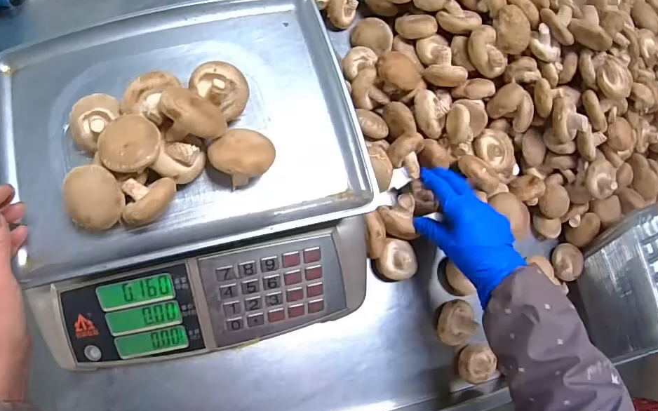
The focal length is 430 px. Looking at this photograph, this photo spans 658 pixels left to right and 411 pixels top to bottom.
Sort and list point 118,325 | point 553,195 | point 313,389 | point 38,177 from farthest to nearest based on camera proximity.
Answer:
point 553,195
point 313,389
point 118,325
point 38,177

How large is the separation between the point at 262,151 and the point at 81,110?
0.508 ft

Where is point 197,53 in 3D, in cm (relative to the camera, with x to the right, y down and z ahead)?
(-12.0, -15.1, 38.5)

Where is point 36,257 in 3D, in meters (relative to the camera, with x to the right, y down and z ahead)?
(-0.248, 0.039, 0.305)

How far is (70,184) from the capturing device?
0.939ft

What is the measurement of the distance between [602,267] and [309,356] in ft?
1.399

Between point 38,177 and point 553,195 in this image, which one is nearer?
point 38,177

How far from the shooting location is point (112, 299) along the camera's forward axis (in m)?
0.358

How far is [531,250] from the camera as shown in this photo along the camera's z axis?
0.572 m

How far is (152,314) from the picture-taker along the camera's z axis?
379 millimetres

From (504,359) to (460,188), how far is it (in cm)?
17.8

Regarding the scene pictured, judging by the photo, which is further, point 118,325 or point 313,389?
point 313,389

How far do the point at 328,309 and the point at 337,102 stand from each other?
0.206 m

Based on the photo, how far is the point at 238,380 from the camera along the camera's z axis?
434mm

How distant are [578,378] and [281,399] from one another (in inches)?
12.42

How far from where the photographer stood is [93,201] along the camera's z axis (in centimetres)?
29.0

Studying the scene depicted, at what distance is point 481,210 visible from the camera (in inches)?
16.46

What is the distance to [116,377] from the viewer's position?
0.396 meters

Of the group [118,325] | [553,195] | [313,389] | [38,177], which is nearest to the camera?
[38,177]

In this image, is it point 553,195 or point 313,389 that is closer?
point 313,389

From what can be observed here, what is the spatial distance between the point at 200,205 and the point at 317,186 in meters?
0.104

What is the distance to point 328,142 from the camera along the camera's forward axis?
15.55 inches

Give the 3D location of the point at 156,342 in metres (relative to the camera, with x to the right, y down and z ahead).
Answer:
(-0.171, 0.136, 0.390)
